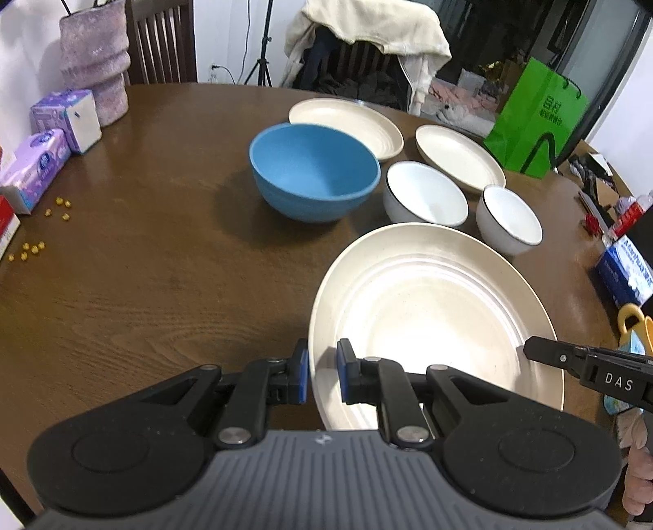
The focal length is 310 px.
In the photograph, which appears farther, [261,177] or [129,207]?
[129,207]

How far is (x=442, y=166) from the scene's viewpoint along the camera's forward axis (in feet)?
1.636

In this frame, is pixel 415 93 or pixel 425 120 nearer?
pixel 425 120

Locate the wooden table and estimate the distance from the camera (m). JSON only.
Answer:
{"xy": [143, 285], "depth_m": 0.275}

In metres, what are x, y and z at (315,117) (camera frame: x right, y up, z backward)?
(-0.017, 0.278, -0.496)

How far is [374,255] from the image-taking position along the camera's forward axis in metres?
0.194

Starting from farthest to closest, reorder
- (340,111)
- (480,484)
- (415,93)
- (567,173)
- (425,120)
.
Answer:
(567,173) → (415,93) → (425,120) → (340,111) → (480,484)

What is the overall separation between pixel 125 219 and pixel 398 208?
32.9 cm

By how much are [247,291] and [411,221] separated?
7.65 inches

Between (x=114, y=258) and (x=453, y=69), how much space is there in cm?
402.0

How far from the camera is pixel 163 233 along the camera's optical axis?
0.314 m

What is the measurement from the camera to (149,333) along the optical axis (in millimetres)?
251

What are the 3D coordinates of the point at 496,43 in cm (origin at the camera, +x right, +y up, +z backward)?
(212.1, 283.8, -250.3)

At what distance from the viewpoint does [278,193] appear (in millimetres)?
293

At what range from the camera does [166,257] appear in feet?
0.980

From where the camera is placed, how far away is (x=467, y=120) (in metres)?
2.340

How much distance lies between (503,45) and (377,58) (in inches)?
122.68

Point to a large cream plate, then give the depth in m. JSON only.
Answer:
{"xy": [428, 310], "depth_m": 0.203}

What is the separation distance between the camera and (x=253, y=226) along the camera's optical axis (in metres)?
0.344
